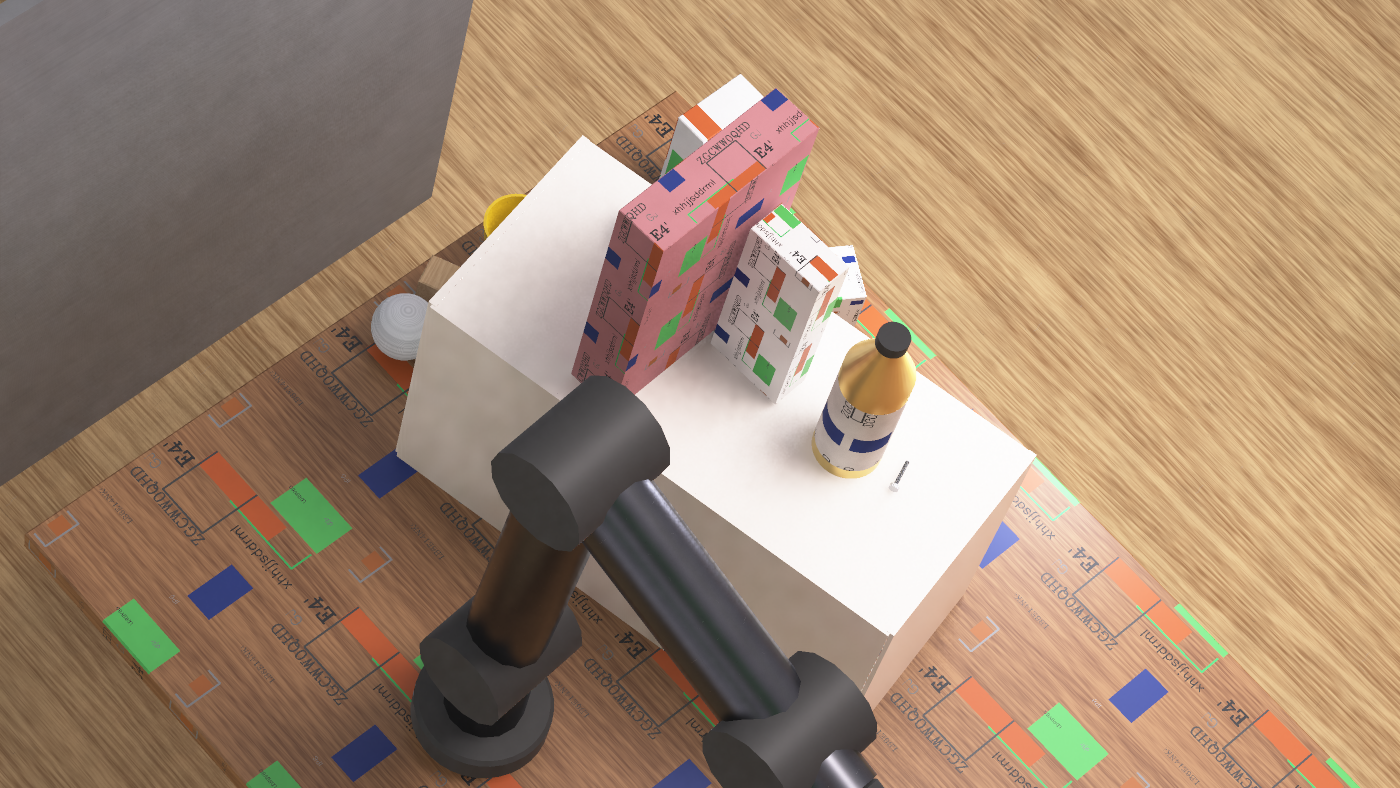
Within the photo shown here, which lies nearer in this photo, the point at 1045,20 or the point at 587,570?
the point at 587,570

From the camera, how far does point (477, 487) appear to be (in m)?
3.793

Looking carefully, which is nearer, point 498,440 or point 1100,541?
point 498,440

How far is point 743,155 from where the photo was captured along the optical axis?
339.1 cm

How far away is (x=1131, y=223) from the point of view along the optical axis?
4.889 metres

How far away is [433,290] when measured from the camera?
12.838ft

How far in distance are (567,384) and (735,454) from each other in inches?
6.56

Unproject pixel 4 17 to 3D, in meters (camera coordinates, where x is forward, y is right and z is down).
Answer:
(3.630, -0.645, -0.349)

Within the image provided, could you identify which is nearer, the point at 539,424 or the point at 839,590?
the point at 539,424

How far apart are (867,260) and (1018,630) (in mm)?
1008

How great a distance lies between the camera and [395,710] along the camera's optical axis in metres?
3.718

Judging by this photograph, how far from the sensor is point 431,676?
3608mm

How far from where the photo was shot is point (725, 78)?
4890 millimetres

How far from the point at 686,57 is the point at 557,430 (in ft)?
5.720

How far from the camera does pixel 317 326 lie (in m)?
4.617

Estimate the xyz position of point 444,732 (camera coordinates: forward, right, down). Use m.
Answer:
(3.677, -0.240, 0.318)

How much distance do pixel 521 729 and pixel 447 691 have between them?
4.63 inches
